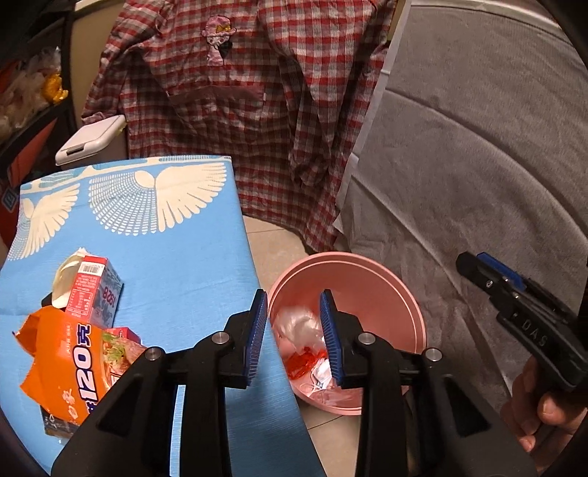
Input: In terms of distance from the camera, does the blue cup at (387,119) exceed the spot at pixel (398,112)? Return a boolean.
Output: I don't see the blue cup anywhere in the frame.
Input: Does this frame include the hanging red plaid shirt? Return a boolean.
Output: true
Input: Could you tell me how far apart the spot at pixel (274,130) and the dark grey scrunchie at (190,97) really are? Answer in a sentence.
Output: I don't see the dark grey scrunchie anywhere in the frame.
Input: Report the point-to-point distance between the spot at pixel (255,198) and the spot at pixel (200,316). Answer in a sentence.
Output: My estimate is 0.554 m.
